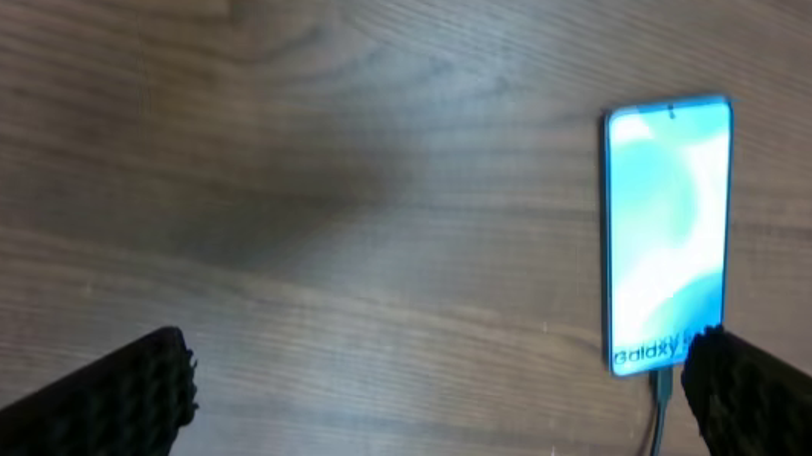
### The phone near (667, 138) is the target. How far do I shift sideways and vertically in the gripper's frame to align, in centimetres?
You'd move 13 cm right and 2 cm down.

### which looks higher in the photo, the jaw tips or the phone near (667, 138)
In the photo, the phone near (667, 138) appears higher than the jaw tips.

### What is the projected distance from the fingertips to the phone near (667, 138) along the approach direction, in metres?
Approximately 0.17 m.

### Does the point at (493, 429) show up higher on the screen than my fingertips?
No.

